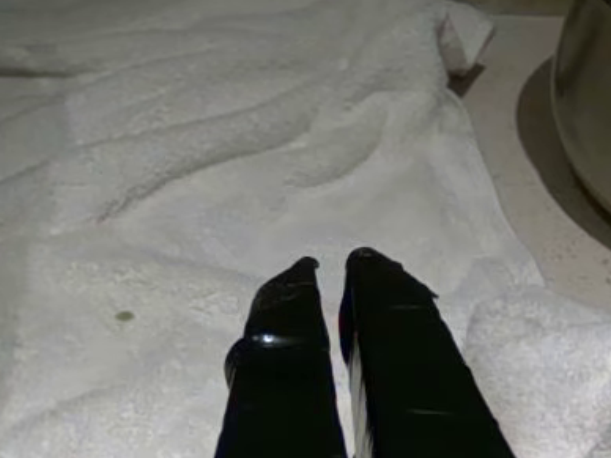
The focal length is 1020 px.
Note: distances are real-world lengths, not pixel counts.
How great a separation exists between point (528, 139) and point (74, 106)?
0.241 meters

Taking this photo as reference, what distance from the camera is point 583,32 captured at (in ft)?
1.531

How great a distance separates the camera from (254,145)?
0.526 meters

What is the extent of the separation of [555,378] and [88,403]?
17.3 centimetres

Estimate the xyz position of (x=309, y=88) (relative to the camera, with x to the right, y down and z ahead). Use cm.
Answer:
(0.2, -7.4, 55.9)

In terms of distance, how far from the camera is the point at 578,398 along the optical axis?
1.115 feet

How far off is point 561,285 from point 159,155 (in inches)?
8.00

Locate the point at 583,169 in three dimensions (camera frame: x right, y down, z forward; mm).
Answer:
(130, -27, 487)

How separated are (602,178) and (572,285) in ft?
0.172

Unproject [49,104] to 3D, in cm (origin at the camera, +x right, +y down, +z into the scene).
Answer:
(-13.4, -6.4, 53.6)

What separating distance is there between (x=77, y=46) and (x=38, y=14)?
0.145ft

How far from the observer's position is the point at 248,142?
1.724 feet

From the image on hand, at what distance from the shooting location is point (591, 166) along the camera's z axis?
1.571 ft

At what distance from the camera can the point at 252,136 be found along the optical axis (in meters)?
0.529

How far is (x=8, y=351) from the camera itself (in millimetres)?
404

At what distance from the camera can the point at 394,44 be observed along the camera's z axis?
59.2cm

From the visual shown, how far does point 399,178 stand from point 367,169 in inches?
0.68

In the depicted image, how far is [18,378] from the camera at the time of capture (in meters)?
0.394
